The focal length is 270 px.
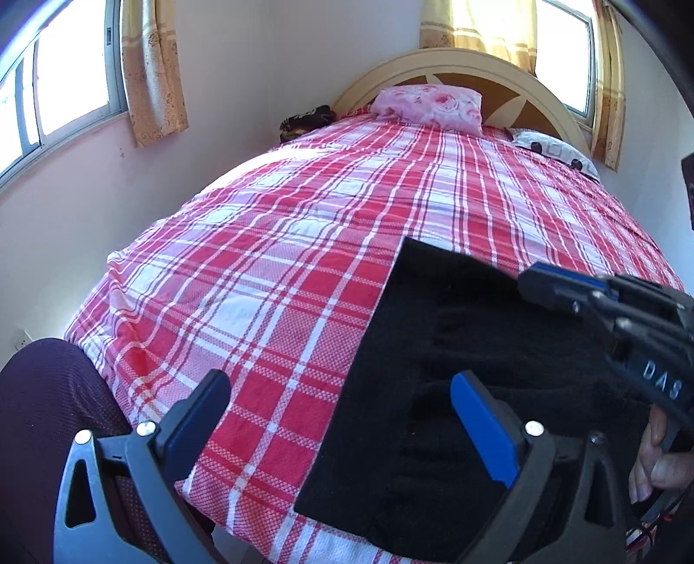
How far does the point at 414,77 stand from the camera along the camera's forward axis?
3.922 feet

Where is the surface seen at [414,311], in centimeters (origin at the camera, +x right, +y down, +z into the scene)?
(6.9, 1.4, 23.3)

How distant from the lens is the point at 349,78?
1.334 meters

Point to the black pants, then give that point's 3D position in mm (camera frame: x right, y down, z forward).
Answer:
[412, 347], at (60, 42, 208)

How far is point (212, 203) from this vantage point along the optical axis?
445 millimetres

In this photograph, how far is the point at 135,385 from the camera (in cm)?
17.4

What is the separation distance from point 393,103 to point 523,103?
93.1 centimetres

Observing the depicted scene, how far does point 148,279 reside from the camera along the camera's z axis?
28.4cm

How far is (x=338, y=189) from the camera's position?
0.443 m

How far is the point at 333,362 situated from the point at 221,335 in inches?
4.26

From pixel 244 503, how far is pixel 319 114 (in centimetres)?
183.1

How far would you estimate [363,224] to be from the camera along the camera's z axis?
0.354 metres

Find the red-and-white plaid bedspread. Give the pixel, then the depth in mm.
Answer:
(304, 268), 286 mm

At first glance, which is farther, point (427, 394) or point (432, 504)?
point (427, 394)

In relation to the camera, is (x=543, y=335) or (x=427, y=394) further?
(x=543, y=335)

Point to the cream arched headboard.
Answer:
(499, 64)

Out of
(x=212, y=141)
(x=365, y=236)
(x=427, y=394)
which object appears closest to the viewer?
(x=427, y=394)

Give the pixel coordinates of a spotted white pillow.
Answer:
[554, 149]

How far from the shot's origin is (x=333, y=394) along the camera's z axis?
0.192m

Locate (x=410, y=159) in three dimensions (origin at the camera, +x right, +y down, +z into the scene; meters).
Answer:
(0.177, -0.336, 0.577)

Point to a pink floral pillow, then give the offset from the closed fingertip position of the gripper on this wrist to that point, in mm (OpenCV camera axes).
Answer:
(429,106), offset (428, -920, 826)

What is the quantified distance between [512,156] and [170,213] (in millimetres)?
1590
